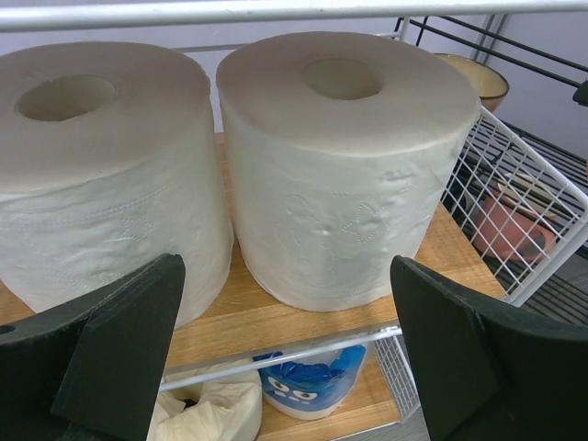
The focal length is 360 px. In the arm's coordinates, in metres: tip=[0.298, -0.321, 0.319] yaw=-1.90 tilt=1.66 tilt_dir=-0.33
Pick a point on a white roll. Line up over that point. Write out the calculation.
White roll: at (347, 126)
Spot straight below the gripper: (282, 325)
Error right in the picture ≈ 0.017 m
Error up in the picture ≈ 0.018 m
Picture right, in the arm's axes = (cos(yaw), sin(yaw)) = (cos(-1.90), sin(-1.90)) = (-0.323, -0.946)
Picture up, in the arm's axes = (-sin(yaw), cos(yaw)) = (0.946, -0.323)
Move = error right × picture right + error up × picture up = 0.017 × (-0.323, -0.946) + 0.018 × (0.946, -0.323) = (0.012, -0.022) m
Goal = tip + move = (0.298, -0.321) + (0.012, -0.022) = (0.310, -0.343) m
Distance to move = √(0.012² + (-0.022)²) = 0.025 m
Lined up to begin with (within 0.02 m)? 0.025 ≥ 0.02, so no
